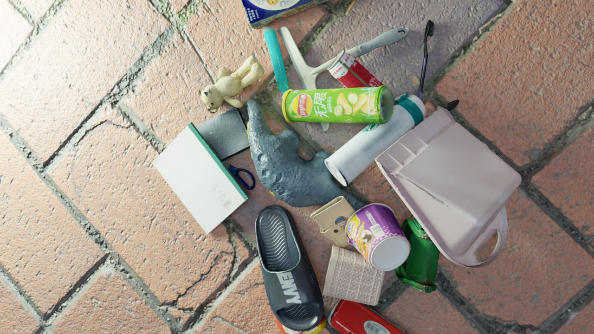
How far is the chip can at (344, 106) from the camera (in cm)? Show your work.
Opposite edges: (282, 104), (394, 104)
Real size across the view ~ 22.1 cm
Apparent size = 394 - 282 = 112 px
Focal length ~ 430 px
Distance = focal length * real size / apparent size = 430 * 22.1 / 112 = 84.8 cm
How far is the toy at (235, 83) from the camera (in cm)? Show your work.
Opposite edges: (256, 58), (208, 110)
Real size across the view ~ 15.3 cm
Apparent size = sqrt((256 - 208)**2 + (110 - 58)**2) = 71 px
Distance = focal length * real size / apparent size = 430 * 15.3 / 71 = 92.7 cm
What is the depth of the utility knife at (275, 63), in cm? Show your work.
Opposite edges: (267, 26), (285, 91)
Real size across the view ~ 14.7 cm
Apparent size = sqrt((285 - 267)**2 + (91 - 26)**2) = 67 px
Distance = focal length * real size / apparent size = 430 * 14.7 / 67 = 94.3 cm
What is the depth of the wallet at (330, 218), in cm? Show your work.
Opposite edges: (322, 205), (348, 245)
Real size across the view ~ 9.7 cm
Apparent size = sqrt((348 - 322)**2 + (245 - 205)**2) = 48 px
Distance = focal length * real size / apparent size = 430 * 9.7 / 48 = 86.9 cm
